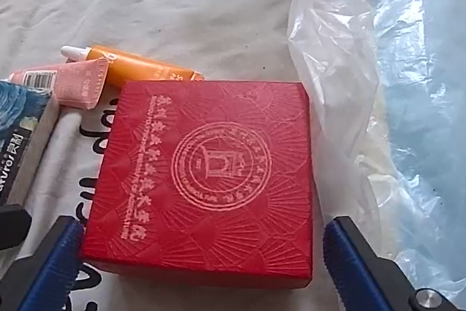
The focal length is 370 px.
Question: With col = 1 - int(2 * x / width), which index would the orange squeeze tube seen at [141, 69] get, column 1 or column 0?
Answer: column 1

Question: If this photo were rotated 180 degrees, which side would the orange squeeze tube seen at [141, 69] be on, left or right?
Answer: right

